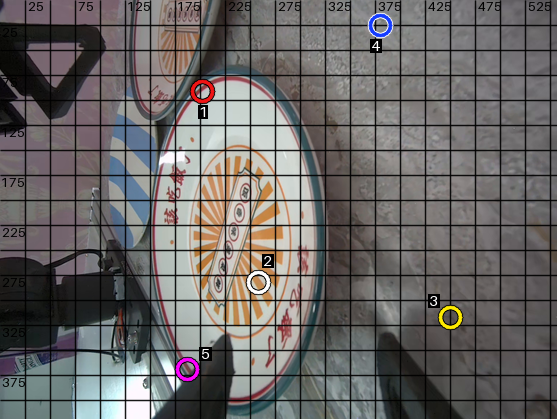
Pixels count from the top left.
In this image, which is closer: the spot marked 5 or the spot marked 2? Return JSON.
{"estimate": "spot marked 2"}
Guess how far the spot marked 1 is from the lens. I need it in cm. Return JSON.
{"estimate_cm": 18.0}
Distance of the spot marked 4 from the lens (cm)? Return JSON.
{"estimate_cm": 10.7}
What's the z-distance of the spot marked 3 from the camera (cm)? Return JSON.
{"estimate_cm": 8.5}
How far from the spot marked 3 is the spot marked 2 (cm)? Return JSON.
{"estimate_cm": 10.6}
